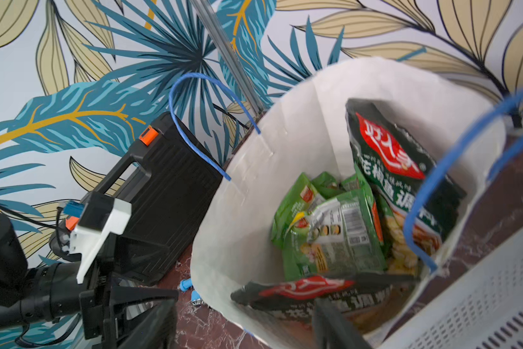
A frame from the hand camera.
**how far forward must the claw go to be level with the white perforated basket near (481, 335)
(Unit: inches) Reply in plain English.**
The forward distance from the fingertips along the gripper's axis to the white perforated basket is 4.2 inches.

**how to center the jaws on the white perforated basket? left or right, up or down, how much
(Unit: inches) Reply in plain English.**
To face the white perforated basket head-on, the hand should translate 12.0 inches right and 7.6 inches down.

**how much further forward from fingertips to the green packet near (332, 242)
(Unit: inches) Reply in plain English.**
Along the gripper's pointing direction, the green packet near (332, 242) lies ahead of the fingertips by 8.2 inches.

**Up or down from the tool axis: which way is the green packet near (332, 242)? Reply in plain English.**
For pointing at the green packet near (332, 242), the required vertical shift in gripper coordinates is down.

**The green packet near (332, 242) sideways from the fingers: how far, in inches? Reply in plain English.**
Seen from the wrist camera, the green packet near (332, 242) is offset from the fingertips by 5.5 inches right.

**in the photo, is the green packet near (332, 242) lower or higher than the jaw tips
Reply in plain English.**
The green packet near (332, 242) is higher in the photo.

